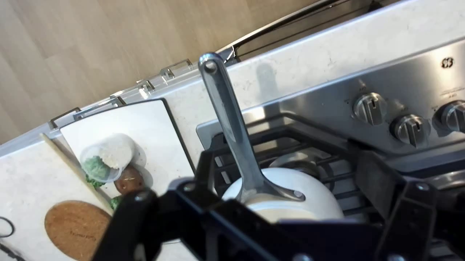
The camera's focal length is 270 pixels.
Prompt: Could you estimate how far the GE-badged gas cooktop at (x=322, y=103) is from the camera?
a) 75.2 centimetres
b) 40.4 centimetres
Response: b

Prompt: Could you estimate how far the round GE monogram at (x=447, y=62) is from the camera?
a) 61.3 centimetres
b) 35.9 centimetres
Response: b

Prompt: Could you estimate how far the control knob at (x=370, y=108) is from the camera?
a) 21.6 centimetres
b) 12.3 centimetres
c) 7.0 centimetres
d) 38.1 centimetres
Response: d

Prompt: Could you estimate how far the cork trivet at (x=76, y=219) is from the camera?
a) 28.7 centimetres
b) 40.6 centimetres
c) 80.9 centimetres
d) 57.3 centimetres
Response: d

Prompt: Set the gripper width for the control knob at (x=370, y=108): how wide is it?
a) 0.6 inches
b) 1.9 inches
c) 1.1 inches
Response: b

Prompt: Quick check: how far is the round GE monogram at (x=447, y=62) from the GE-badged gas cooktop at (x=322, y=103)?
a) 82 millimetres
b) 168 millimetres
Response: b

